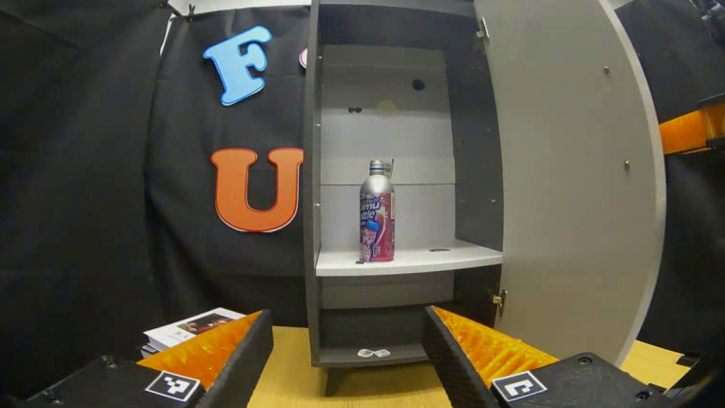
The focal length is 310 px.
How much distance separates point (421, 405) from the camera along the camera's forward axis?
1.543 feet

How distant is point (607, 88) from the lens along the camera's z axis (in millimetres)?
249

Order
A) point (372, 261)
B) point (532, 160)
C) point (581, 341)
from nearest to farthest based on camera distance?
point (581, 341) < point (532, 160) < point (372, 261)

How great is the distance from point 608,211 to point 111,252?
1127 mm

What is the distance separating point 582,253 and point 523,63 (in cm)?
34.8

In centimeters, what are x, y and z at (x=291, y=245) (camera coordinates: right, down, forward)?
(-21.2, 14.6, 89.3)

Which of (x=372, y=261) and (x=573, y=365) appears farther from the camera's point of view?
(x=372, y=261)

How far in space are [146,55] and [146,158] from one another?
16.59 inches

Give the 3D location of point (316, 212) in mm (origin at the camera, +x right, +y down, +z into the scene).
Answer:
(-81, 18, 530)

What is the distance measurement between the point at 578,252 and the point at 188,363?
0.42m

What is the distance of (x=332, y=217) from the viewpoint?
0.73 metres

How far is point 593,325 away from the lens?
0.906ft

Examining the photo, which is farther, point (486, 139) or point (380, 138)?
point (380, 138)

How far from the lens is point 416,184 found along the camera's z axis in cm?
75.1

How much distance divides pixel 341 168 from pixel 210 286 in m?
0.63

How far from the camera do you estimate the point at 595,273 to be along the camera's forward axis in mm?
292

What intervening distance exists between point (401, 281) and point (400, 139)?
0.41 metres

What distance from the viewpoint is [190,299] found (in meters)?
0.89

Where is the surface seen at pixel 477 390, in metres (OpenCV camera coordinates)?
(0.037, 0.070, 0.077)

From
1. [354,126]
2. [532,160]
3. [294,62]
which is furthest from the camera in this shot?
[294,62]

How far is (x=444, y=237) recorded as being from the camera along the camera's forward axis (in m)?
0.77

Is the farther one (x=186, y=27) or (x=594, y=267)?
(x=186, y=27)

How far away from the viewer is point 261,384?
1.722ft
